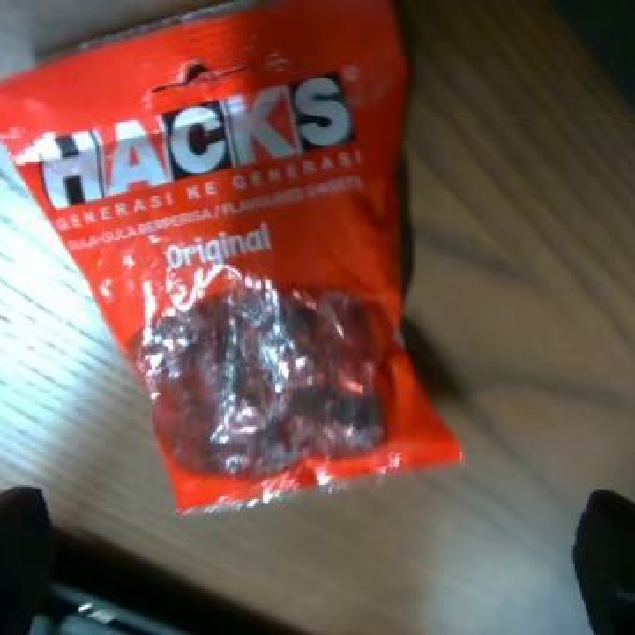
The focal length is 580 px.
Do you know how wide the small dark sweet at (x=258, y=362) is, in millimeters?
That'd be about 72 mm.
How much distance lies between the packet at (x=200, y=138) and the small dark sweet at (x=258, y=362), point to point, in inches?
Straight line: 2.6 in.
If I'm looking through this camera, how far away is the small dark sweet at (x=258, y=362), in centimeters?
17.4 cm or so.
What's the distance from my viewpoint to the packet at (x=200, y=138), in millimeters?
Close to 152 mm.
